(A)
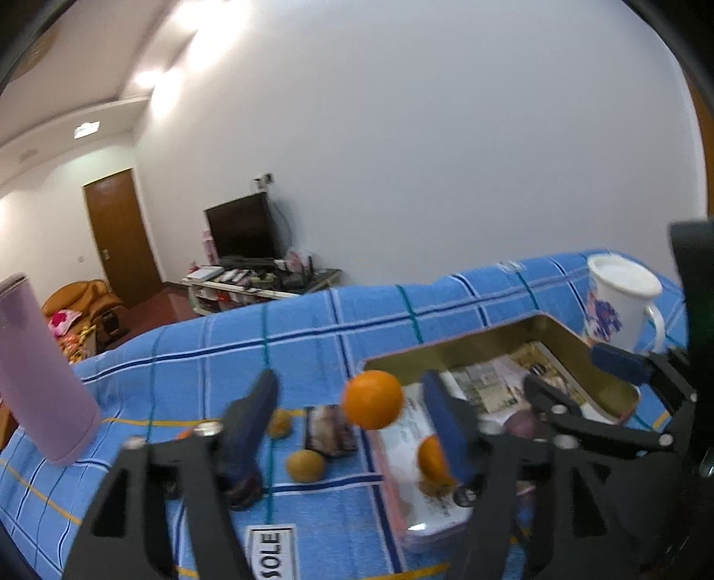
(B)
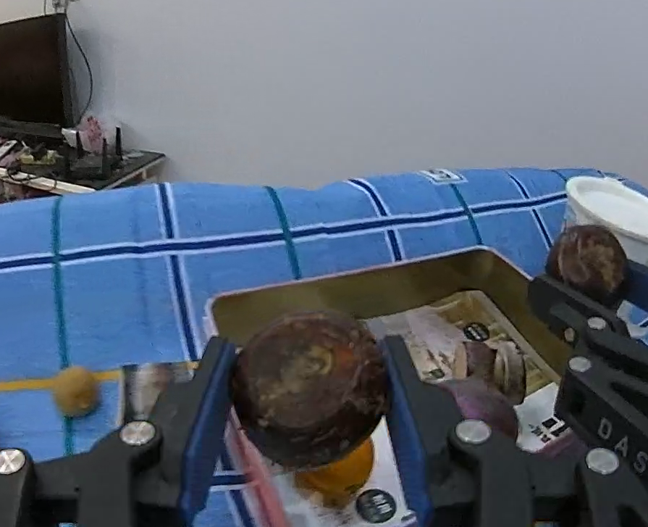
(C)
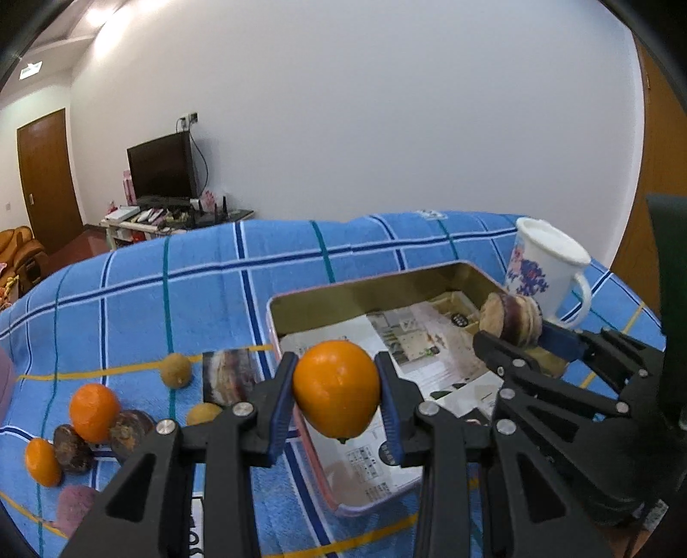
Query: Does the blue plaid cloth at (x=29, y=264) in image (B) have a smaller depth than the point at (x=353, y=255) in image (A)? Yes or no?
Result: Yes
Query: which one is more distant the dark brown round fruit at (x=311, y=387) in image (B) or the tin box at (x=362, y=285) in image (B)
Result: The tin box
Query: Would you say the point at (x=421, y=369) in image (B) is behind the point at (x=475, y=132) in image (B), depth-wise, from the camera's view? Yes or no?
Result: No
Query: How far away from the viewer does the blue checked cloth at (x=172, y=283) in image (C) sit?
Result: Approx. 0.209m
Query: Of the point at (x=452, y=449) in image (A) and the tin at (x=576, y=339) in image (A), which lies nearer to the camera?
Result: The point at (x=452, y=449) in image (A)
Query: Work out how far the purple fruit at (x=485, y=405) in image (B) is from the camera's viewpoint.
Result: Approx. 0.180m
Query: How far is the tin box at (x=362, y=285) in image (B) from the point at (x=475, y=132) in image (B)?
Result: Approx. 1.042m
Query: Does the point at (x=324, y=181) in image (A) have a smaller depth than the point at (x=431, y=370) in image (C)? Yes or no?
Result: No
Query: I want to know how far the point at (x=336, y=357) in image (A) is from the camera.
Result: Approx. 0.268m
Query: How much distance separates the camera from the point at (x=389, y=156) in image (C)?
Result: Approx. 1.044m
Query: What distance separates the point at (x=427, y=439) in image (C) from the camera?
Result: Approx. 0.066m
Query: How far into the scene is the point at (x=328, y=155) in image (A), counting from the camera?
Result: Approx. 1.313m
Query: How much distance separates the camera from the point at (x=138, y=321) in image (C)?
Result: Approx. 0.189m
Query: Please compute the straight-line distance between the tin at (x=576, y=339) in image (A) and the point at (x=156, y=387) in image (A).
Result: Approx. 0.446m
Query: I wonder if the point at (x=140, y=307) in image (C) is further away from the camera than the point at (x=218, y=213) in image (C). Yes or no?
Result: No
